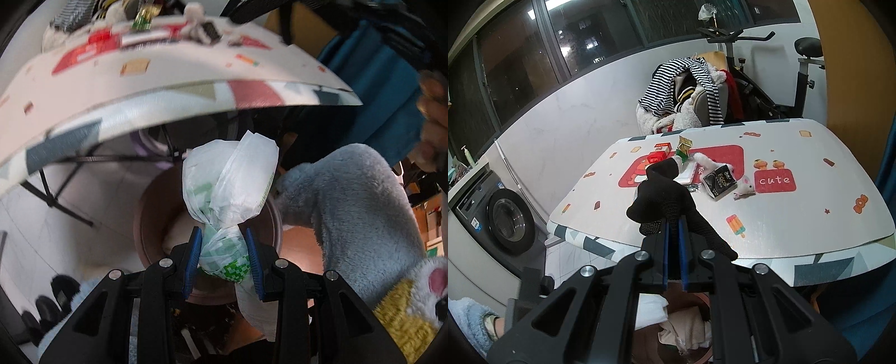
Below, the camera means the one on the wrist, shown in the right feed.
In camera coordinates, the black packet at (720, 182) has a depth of thirty-five centimetres.
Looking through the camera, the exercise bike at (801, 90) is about sixty-six centimetres away.
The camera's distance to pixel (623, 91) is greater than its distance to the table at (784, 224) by eighty-eight centimetres.
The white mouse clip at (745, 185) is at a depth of thirty-two centimetres.
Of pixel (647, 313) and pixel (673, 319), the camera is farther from pixel (673, 319).
